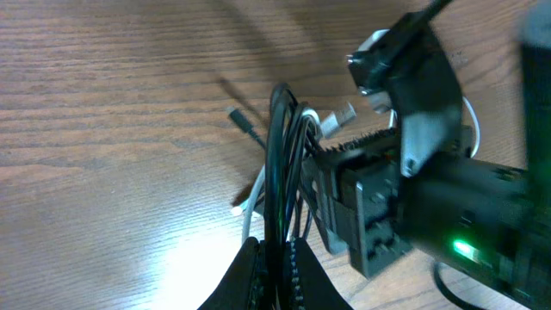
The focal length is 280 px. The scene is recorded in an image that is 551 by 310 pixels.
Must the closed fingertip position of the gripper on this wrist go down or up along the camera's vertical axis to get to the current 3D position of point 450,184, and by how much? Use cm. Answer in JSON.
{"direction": "up", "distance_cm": 2.0}

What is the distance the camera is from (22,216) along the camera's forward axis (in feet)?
0.781

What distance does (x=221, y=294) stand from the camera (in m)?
0.060

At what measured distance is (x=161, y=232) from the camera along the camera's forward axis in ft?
0.889

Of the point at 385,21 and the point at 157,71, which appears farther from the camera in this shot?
the point at 385,21

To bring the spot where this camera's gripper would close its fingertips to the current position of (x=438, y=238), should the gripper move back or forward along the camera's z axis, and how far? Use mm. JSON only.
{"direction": "forward", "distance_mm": 38}

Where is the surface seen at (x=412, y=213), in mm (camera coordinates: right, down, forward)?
(70, 30, 144)

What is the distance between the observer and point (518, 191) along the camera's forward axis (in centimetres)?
11.6

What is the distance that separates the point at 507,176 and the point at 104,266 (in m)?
0.310

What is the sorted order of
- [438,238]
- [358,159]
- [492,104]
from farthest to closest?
1. [492,104]
2. [358,159]
3. [438,238]

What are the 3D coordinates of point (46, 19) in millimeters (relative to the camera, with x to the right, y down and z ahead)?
(-199, -117, 239)

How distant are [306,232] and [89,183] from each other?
0.713 ft

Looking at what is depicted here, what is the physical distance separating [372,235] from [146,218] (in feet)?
0.697

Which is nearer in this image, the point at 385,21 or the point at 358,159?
the point at 358,159

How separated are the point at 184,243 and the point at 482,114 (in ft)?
1.372

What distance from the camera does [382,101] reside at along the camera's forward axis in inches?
5.88

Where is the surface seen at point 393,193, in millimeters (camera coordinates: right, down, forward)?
(62, 20, 149)

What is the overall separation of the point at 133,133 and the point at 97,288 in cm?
14.7

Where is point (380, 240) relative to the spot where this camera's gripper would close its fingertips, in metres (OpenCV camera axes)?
(0.057, 0.013, 0.058)

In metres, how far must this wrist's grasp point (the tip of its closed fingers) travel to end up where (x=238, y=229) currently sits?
0.206

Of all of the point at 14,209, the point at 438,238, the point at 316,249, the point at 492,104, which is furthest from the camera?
the point at 492,104

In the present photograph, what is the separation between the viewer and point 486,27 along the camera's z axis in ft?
1.256

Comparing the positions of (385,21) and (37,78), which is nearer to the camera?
(37,78)

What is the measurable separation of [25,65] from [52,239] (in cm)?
15.2

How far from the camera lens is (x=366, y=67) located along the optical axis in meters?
0.146

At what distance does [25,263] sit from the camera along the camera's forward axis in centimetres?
24.0

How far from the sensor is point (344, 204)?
0.496 ft
